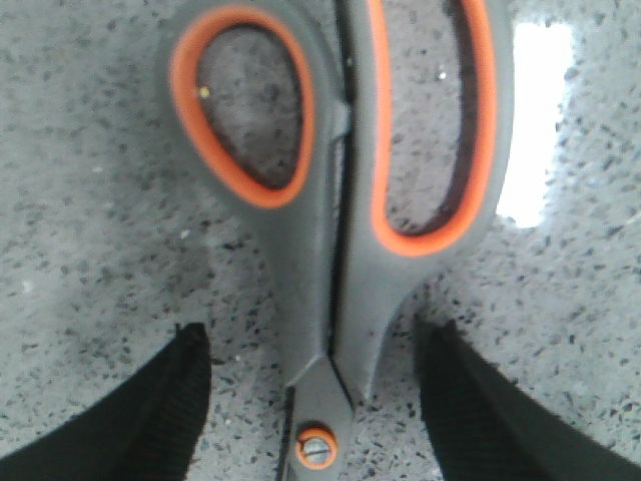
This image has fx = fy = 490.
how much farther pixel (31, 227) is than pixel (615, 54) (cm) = 2.3
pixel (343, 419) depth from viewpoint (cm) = 12.6
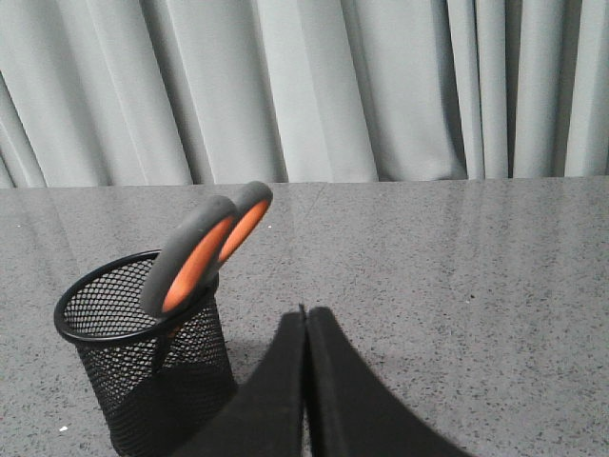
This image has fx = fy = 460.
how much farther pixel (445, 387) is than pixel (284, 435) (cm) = 23.0
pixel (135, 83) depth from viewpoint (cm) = 66.0
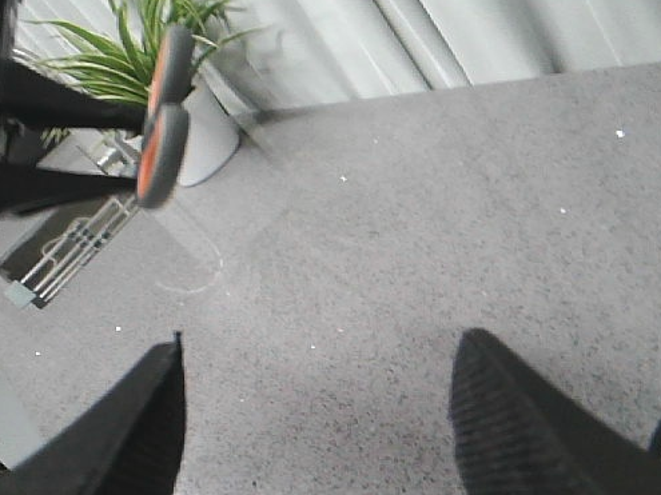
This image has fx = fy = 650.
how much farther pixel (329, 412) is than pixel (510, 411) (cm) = 46.4
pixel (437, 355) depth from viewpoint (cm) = 52.3
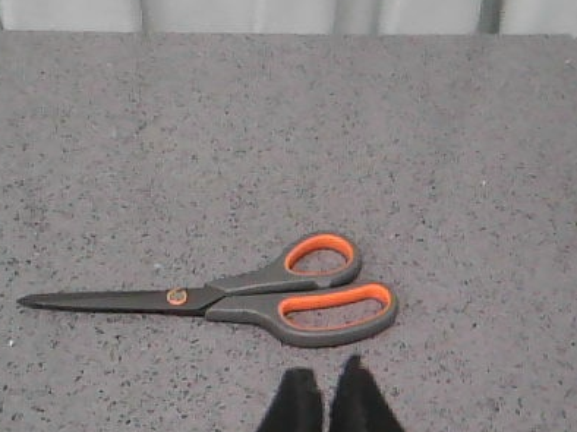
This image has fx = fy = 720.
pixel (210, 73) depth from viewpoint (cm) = 56.1
